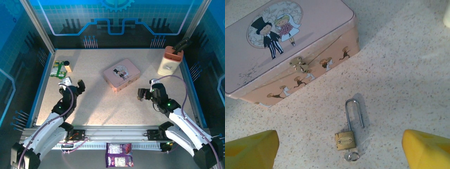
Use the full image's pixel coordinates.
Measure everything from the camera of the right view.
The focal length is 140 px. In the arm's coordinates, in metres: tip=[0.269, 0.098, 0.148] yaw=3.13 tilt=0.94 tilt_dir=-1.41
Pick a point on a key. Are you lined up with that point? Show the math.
Key: pixel (351, 155)
Going straight down, the gripper lands at: (360, 146)
Offset right in the picture ≈ -0.015 m
Offset up in the picture ≈ -0.012 m
Picture right, in the arm's axes = (cos(yaw), sin(yaw)) = (cos(3.13), sin(3.13)) = (-1.000, 0.012)
Picture up, in the arm's axes = (-sin(yaw), cos(yaw)) = (-0.012, -1.000)
Move = offset right × picture right + offset up × picture up = -0.015 × (-1.000, 0.012) + (-0.012) × (-0.012, -1.000) = (0.015, 0.012) m
Goal = tip + move = (0.269, 0.098) + (0.015, 0.012) = (0.284, 0.110) m
Distance to move = √(0.015² + 0.012²) = 0.019 m
Lined up (within 0.02 m)? 0.019 < 0.02, so yes
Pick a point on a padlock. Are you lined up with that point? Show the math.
Padlock: pixel (345, 140)
Going straight down, the gripper lands at: (360, 146)
Offset right in the picture ≈ -0.022 m
Offset up in the picture ≈ 0.009 m
Picture right, in the arm's axes = (cos(yaw), sin(yaw)) = (cos(3.13), sin(3.13)) = (-1.000, 0.012)
Picture up, in the arm's axes = (-sin(yaw), cos(yaw)) = (-0.012, -1.000)
Move = offset right × picture right + offset up × picture up = -0.022 × (-1.000, 0.012) + 0.009 × (-0.012, -1.000) = (0.022, -0.009) m
Goal = tip + move = (0.269, 0.098) + (0.022, -0.009) = (0.291, 0.089) m
Distance to move = √(0.022² + (-0.009)²) = 0.024 m
Lined up (within 0.02 m)? 0.024 ≥ 0.02, so no
